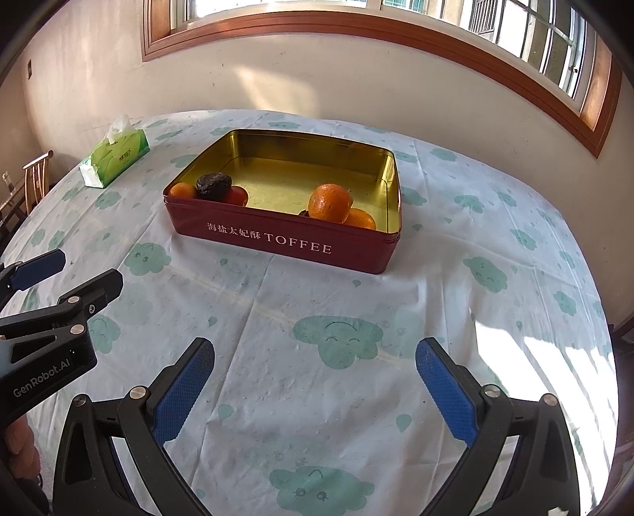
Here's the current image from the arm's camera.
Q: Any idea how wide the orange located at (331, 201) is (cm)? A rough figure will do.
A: approximately 4cm
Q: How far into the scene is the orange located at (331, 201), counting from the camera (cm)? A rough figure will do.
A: approximately 20cm
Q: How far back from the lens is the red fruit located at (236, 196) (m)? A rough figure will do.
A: approximately 0.24m
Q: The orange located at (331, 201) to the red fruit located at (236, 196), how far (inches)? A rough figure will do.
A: approximately 4in
